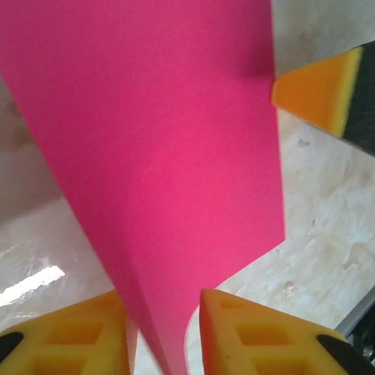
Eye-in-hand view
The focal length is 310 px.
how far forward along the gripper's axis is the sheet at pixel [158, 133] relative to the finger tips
approximately 7.1 cm
